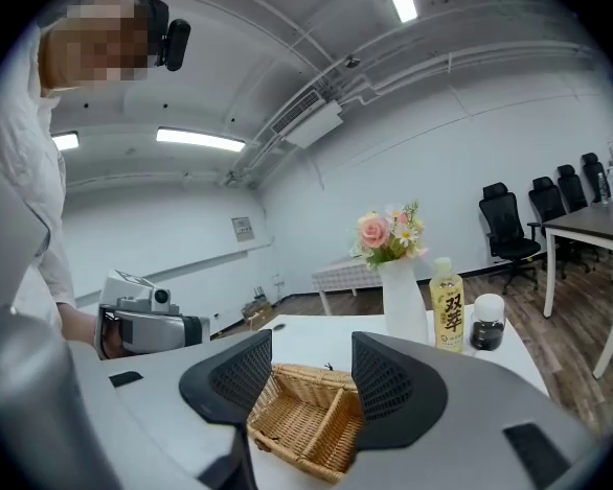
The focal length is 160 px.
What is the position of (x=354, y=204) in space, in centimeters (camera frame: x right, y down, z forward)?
(76.5, -66.4, 246.0)

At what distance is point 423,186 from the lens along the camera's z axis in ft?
5.944

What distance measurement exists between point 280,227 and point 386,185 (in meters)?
2.293

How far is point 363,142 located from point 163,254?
3647mm

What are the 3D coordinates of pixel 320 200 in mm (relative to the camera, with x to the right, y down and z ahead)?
(255, -821, 2823)

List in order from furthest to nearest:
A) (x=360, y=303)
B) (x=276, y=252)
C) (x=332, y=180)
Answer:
(x=276, y=252) > (x=332, y=180) > (x=360, y=303)

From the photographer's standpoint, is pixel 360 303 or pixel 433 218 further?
pixel 360 303

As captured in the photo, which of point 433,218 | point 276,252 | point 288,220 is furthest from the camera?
point 276,252

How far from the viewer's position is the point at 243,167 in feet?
9.794

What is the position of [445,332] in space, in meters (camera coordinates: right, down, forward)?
(0.261, 0.161, 0.212)

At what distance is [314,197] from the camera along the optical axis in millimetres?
2891

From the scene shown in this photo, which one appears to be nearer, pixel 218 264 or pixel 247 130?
pixel 247 130

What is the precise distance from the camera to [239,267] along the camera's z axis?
3.070 metres

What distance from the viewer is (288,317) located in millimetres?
735

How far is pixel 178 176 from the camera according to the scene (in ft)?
7.211

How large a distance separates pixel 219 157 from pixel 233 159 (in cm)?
29.9

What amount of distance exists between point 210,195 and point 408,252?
3.539 meters

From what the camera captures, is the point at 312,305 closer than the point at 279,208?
Yes

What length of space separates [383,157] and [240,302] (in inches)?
141.03

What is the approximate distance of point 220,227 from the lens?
9.590 ft

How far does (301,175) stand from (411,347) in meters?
3.239

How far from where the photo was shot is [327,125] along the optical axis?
7.024ft

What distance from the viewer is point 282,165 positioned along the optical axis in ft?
10.486
